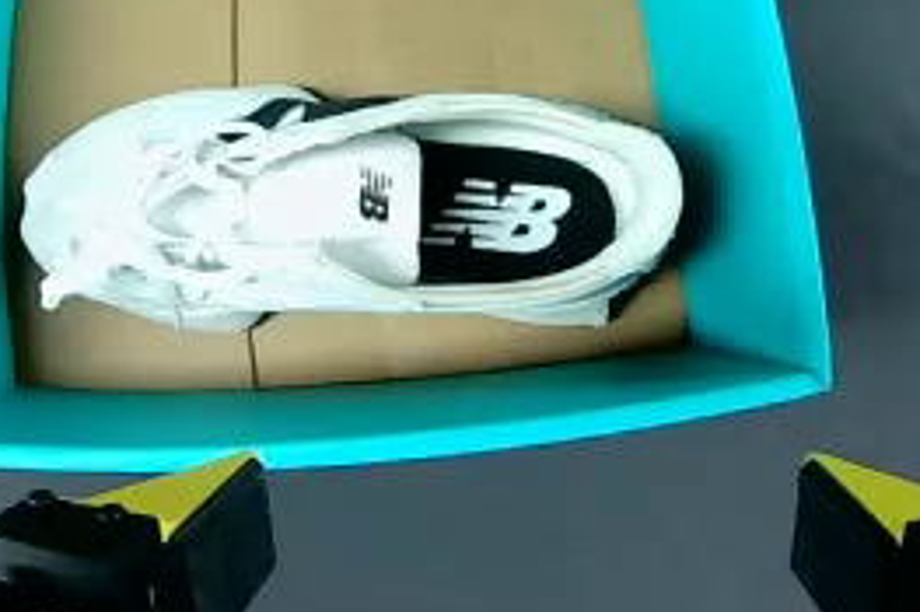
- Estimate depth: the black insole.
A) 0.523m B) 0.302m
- B
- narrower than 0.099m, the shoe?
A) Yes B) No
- A
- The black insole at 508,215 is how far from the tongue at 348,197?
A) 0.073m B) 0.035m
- A
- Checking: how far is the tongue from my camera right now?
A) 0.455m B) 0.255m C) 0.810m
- B
